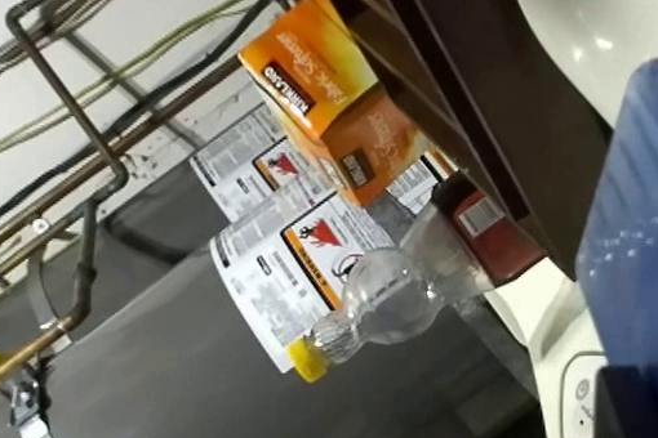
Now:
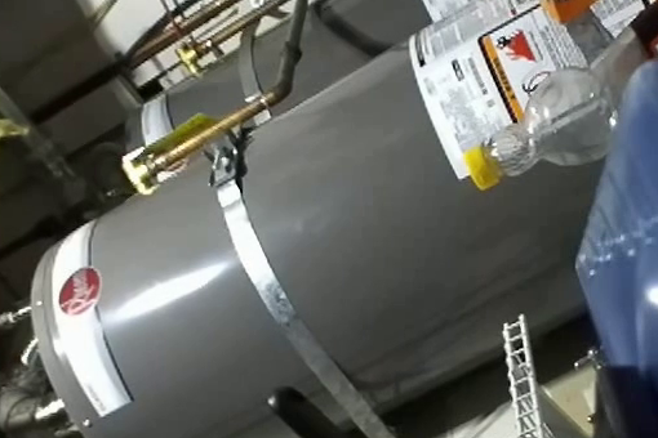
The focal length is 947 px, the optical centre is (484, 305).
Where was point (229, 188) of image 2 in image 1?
[32, 425]
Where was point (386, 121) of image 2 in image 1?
[197, 327]
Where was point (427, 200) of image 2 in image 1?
[252, 401]
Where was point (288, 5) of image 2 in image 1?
[76, 226]
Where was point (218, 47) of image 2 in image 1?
[3, 278]
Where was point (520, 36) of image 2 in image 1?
[322, 224]
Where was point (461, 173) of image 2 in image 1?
[284, 367]
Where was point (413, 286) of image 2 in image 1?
out of view
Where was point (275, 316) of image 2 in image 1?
out of view
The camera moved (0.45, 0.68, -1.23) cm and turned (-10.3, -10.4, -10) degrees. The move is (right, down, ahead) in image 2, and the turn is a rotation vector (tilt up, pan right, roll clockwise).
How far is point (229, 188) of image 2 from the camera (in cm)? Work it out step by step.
In image 1: (32, 425)
Lens distortion: small
Corrected for the turn = (32, 425) rotated by (10.3, 10.4, 10) degrees = (229, 192)
Parallax in y = 192 − 188 = 4 px, too small to triangulate
Estimated depth ≈ 132.9 cm
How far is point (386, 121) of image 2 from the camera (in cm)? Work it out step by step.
In image 1: (197, 327)
Lens distortion: small
Corrected for the turn = (197, 327) rotated by (10.3, 10.4, 10) degrees = (389, 124)
Parallax in x = 389 − 386 = 3 px, too small to triangulate
Estimated depth ≈ 124.9 cm
